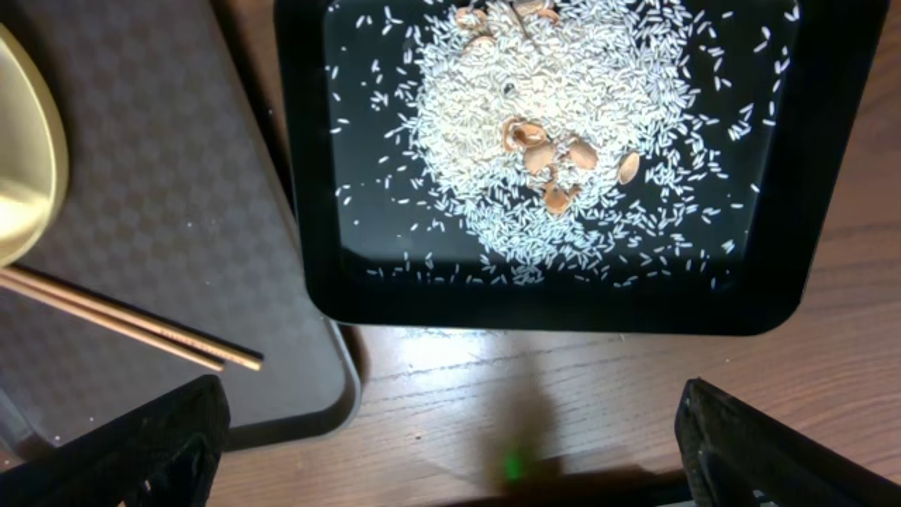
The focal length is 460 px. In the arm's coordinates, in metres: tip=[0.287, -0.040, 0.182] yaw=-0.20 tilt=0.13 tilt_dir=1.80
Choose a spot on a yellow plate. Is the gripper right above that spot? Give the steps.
Yellow plate: pixel (33, 135)
Going straight down, the gripper lands at: (464, 211)
Offset right in the picture ≈ -0.267 m
Offset up in the picture ≈ 0.042 m
Picture right, in the arm's axes = (cos(yaw), sin(yaw)) = (cos(-0.20), sin(-0.20)) = (0.980, -0.199)
Picture up, in the arm's axes = (-sin(yaw), cos(yaw)) = (0.199, 0.980)
Move = offset right × picture right + offset up × picture up = -0.267 × (0.980, -0.199) + 0.042 × (0.199, 0.980) = (-0.253, 0.094) m
Target = tip + move = (0.287, -0.040) + (-0.253, 0.094) = (0.034, 0.054) m
Distance to move = √((-0.253)² + 0.094²) = 0.270 m
Lined up (within 0.02 m)? 0.270 ≥ 0.02, so no
